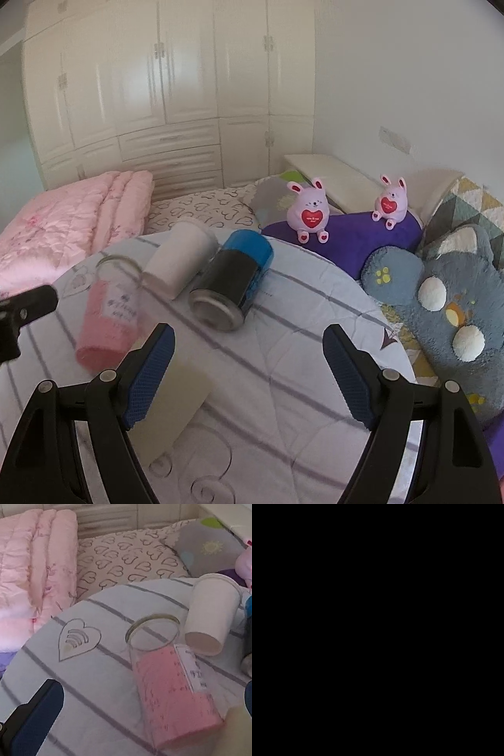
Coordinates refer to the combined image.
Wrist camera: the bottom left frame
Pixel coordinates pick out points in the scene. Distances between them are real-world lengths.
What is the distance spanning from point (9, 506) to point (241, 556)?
1.711 meters

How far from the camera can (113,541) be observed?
127.6 centimetres

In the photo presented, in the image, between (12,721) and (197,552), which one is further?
(197,552)

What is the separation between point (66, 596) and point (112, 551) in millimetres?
573

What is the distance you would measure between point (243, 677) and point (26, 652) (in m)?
0.283

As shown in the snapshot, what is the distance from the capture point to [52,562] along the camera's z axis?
0.828 metres

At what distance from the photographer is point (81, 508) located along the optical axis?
5.007ft

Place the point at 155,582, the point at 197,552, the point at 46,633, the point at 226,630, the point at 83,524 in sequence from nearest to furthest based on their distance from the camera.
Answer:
the point at 226,630 < the point at 46,633 < the point at 155,582 < the point at 197,552 < the point at 83,524

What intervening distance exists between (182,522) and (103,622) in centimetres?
132.1

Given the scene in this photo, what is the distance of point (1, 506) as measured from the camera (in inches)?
53.04

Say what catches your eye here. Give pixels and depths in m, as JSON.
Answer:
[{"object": "round table", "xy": [94, 739], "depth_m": 0.204}, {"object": "bed", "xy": [122, 558], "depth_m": 1.146}, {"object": "white paper cup", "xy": [211, 615], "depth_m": 0.239}]

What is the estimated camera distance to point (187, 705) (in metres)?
0.164

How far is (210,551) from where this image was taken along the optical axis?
93.9 cm

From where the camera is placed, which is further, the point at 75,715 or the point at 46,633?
the point at 46,633

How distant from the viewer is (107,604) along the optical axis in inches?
12.80

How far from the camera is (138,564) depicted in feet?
3.613

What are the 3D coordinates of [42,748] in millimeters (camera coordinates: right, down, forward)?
(-92, 126, 197)

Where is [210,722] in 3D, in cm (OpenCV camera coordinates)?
(6.6, 7.6, 15.7)
